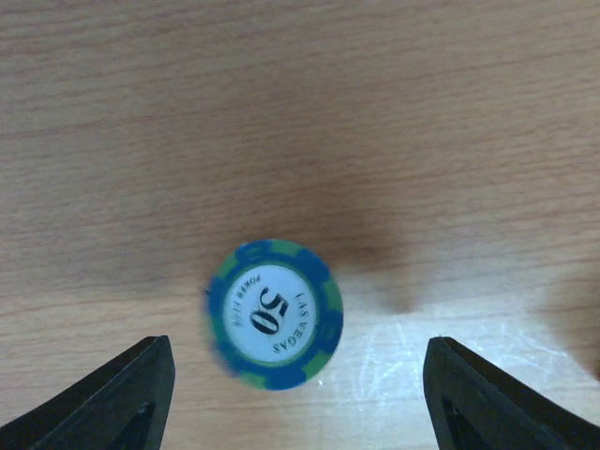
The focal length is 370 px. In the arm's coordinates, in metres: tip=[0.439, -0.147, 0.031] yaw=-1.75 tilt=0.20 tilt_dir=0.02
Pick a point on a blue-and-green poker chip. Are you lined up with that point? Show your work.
Blue-and-green poker chip: at (275, 314)
Where the gripper would land: (299, 350)
Offset right in the picture ≈ -0.007 m
Offset up in the picture ≈ 0.010 m
Picture right, in the arm's axes = (cos(yaw), sin(yaw)) = (cos(-1.75), sin(-1.75)) = (-0.178, -0.984)
Picture up, in the arm's axes = (-sin(yaw), cos(yaw)) = (0.984, -0.178)
Move = offset right × picture right + offset up × picture up = -0.007 × (-0.178, -0.984) + 0.010 × (0.984, -0.178) = (0.011, 0.005) m
Target = tip + move = (0.439, -0.147) + (0.011, 0.005) = (0.450, -0.142) m
Distance to move = √(0.011² + 0.005²) = 0.012 m
Lined up (within 0.02 m)? 0.012 < 0.02, so yes
